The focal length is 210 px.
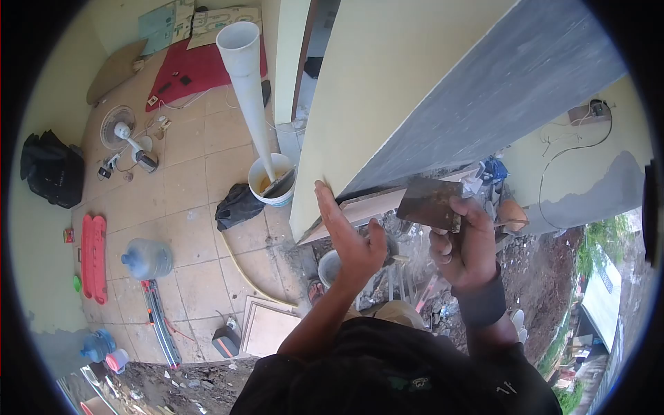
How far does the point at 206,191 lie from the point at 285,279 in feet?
2.801

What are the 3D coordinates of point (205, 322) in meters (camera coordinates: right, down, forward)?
(-0.929, 0.781, 1.169)

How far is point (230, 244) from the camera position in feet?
4.370

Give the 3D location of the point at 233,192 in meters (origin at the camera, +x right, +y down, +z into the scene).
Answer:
(-0.626, -0.128, 1.209)

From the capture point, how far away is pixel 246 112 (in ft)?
0.797

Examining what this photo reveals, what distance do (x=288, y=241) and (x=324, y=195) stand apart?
1.186 m

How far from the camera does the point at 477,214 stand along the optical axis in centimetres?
20.3

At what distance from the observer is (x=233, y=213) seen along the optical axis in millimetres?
1181

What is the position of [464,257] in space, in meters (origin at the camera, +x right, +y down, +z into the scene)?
(0.159, 0.054, 0.222)

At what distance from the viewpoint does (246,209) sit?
4.218 ft

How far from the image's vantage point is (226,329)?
43.28 inches

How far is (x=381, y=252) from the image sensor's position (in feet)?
1.013

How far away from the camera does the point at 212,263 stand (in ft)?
4.115

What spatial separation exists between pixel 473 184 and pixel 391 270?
1209 millimetres

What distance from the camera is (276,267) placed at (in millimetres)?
1383

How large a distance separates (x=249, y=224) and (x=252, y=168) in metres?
0.427

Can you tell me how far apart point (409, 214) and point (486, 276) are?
5.01 inches
